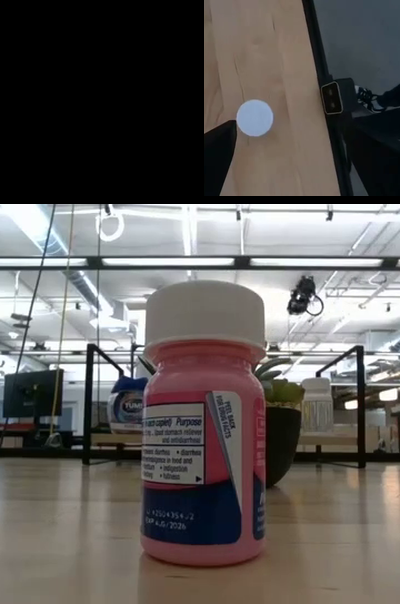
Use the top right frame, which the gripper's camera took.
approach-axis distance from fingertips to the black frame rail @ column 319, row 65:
19.5 cm
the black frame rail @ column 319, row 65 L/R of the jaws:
Right
